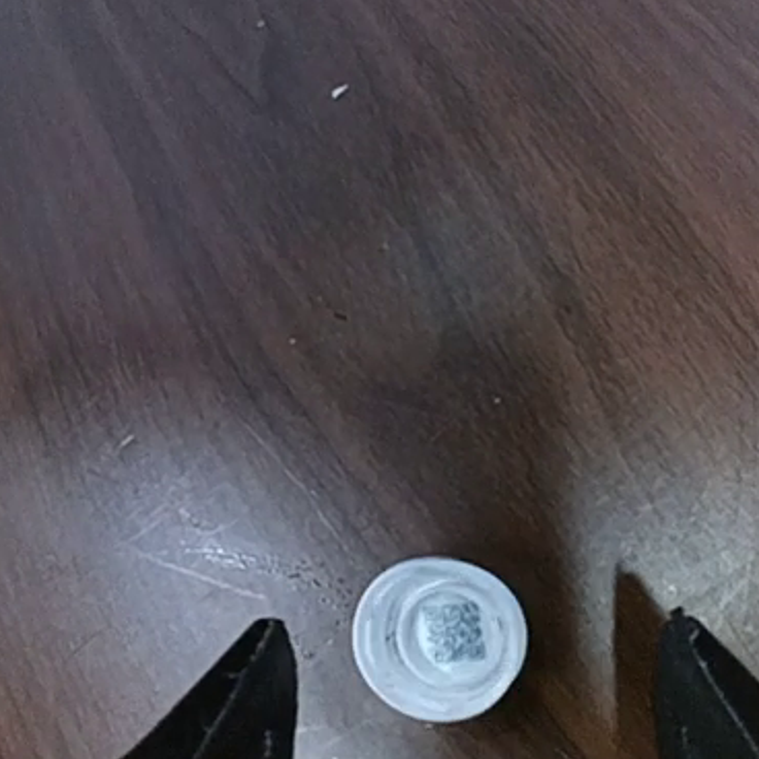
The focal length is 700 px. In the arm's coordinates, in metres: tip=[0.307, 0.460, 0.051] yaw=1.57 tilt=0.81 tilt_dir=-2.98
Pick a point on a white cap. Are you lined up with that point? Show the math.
White cap: at (440, 632)
Spot straight below the gripper: (499, 639)
Error right in the image: about -0.011 m
Error up in the image: about 0.001 m
Image right, in the arm's axes = (cos(yaw), sin(yaw)) = (cos(1.57), sin(1.57)) = (0.001, 1.000)
Image up, in the arm's axes = (-sin(yaw), cos(yaw)) = (-1.000, 0.001)
Move = error right * image right + error up * image up = -0.011 * (0.001, 1.000) + 0.001 * (-1.000, 0.001) = (-0.001, -0.011) m
Goal = tip + move = (0.307, 0.460) + (-0.001, -0.011) = (0.306, 0.449) m
Length of the move = sqrt((-0.001)^2 + (-0.011)^2) = 0.011 m
Lined up (within 0.02 m)? 0.011 < 0.02, so yes
